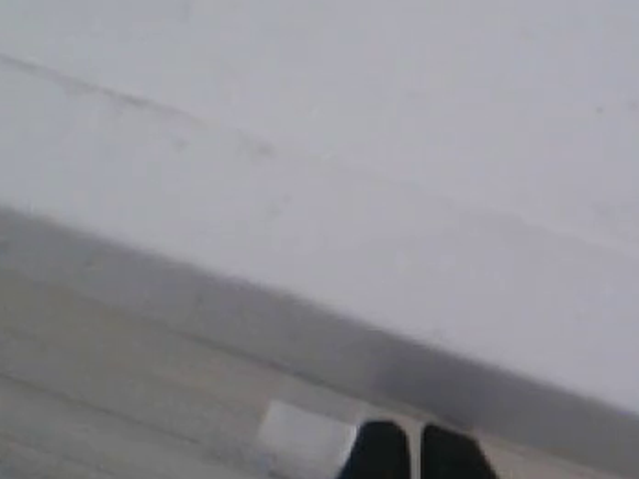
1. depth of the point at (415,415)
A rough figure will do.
I'd estimate 5 in.
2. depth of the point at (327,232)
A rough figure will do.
I'd estimate 4 in.
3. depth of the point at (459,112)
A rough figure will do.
I'd estimate 5 in.
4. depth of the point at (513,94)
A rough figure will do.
I'd estimate 5 in.
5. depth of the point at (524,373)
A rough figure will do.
I'd estimate 4 in.
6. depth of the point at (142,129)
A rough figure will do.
I'd estimate 4 in.
